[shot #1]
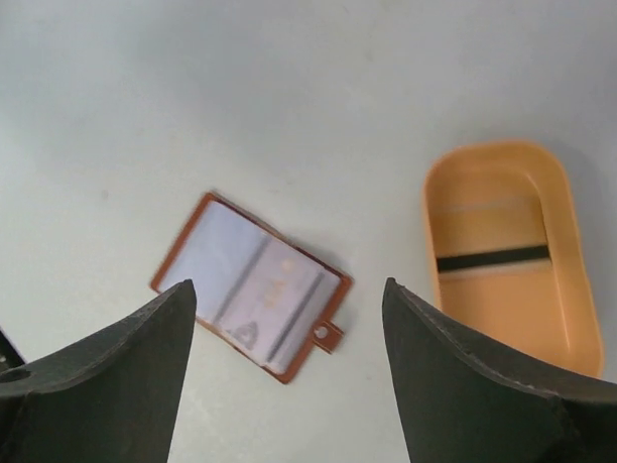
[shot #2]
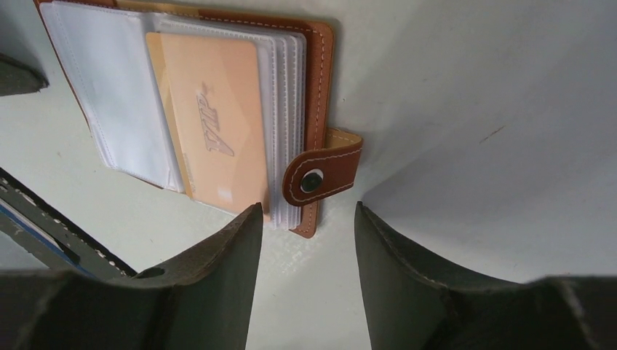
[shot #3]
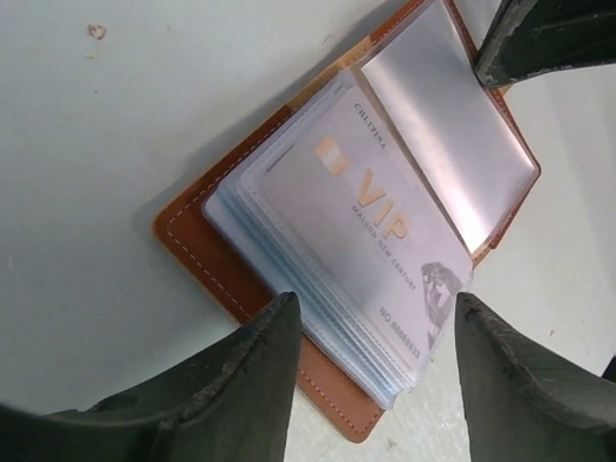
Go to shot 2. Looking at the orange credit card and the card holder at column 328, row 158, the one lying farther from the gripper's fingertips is the orange credit card.
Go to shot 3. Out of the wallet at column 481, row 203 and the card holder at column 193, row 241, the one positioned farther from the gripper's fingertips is the wallet.
